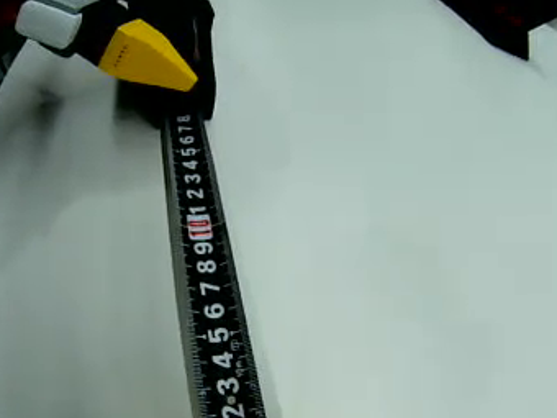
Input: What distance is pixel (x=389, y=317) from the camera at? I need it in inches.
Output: 5.5 in
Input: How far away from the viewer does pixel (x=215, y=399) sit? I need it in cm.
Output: 10.0 cm
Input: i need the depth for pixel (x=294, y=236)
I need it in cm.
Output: 15.9 cm
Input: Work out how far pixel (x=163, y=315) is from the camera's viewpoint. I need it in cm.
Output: 13.4 cm
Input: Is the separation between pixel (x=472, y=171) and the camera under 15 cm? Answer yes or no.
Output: no
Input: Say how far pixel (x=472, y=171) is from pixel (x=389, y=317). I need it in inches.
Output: 4.6 in
